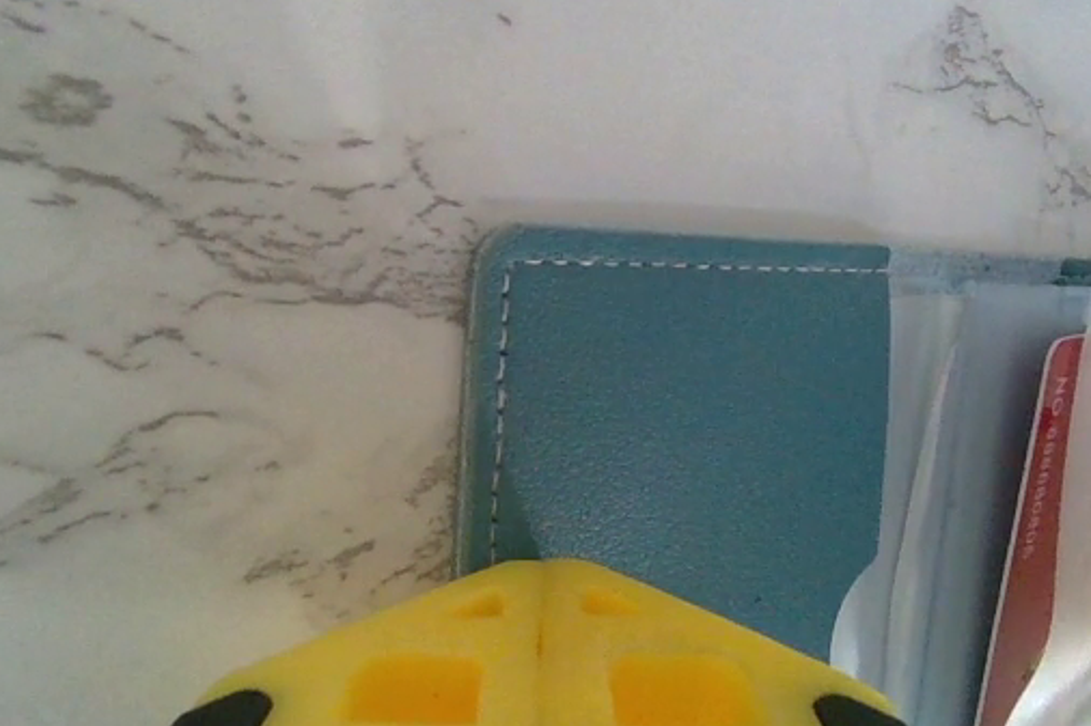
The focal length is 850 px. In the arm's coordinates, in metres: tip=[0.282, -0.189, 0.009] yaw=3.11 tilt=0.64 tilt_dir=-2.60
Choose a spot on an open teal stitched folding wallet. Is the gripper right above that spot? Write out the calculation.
Open teal stitched folding wallet: pixel (686, 412)
Where the gripper would land: (540, 606)
Gap right in the picture ~ 0.018 m
Gap up in the picture ~ 0.021 m
Picture right, in the arm's axes = (cos(yaw), sin(yaw)) = (cos(3.11), sin(3.11)) = (-1.000, 0.032)
Picture up, in the arm's axes = (-sin(yaw), cos(yaw)) = (-0.032, -1.000)
Move = gap right * picture right + gap up * picture up = 0.018 * (-1.000, 0.032) + 0.021 * (-0.032, -1.000) = (-0.019, -0.020) m
Goal = tip + move = (0.282, -0.189) + (-0.019, -0.020) = (0.263, -0.209) m
Length of the move = sqrt((-0.019)**2 + (-0.020)**2) = 0.028 m
Lined up (within 0.02 m)? 0.028 >= 0.02, so no
